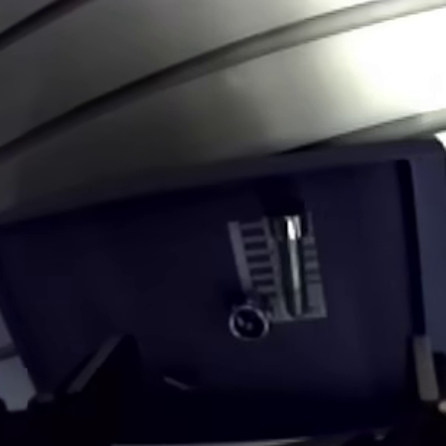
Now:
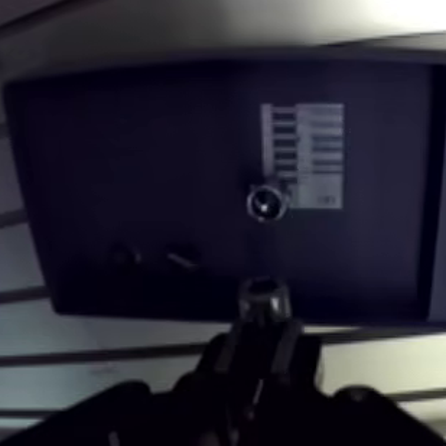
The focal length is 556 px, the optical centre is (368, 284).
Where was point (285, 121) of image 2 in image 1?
[255, 237]
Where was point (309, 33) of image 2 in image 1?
[264, 142]
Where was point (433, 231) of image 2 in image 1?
[423, 329]
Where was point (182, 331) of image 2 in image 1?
out of view
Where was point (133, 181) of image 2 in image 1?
[117, 310]
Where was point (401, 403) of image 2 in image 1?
out of view
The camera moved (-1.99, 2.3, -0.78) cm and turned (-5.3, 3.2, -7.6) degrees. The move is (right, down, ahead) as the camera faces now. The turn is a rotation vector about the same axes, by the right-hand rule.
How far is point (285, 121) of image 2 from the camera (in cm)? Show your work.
In image 1: (255, 237)
Lens distortion: too large to triangulate
Depth by eye ≈ 23.3 cm
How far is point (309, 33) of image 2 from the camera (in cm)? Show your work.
In image 1: (264, 142)
Lens distortion: too large to triangulate
Depth by eye ≈ 21.8 cm
